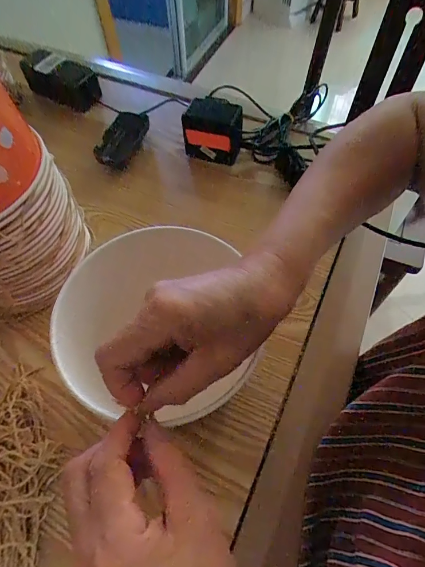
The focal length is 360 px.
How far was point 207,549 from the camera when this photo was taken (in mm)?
181

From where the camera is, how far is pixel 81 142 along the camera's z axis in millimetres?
659

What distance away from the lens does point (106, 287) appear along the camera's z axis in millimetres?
309

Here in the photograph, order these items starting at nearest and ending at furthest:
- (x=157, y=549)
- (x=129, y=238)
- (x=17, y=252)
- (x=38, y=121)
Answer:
1. (x=157, y=549)
2. (x=129, y=238)
3. (x=17, y=252)
4. (x=38, y=121)

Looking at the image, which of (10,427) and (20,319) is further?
(20,319)

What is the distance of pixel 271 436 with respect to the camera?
354 millimetres

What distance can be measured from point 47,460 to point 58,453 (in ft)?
0.03

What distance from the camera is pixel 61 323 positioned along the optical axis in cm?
27.6

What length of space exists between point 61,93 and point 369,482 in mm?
700

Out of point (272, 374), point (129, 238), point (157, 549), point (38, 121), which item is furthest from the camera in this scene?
point (38, 121)

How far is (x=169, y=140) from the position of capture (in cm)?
57.4

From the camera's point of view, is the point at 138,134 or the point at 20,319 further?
the point at 138,134

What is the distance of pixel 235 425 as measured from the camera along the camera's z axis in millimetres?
358

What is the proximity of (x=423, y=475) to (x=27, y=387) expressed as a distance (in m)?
0.36

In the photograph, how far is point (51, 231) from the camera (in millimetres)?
366

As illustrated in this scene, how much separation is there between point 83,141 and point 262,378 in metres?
0.54

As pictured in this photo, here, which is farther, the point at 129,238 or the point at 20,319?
the point at 20,319

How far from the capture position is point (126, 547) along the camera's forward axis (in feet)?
0.54

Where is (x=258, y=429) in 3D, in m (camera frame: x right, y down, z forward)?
(0.046, 0.145, 0.355)

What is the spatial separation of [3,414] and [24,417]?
21 millimetres

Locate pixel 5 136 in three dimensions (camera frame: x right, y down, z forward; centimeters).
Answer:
(-17.1, -12.2, 29.7)

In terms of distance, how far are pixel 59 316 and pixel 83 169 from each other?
0.50m

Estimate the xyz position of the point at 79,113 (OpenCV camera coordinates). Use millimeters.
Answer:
(-231, -295, 622)
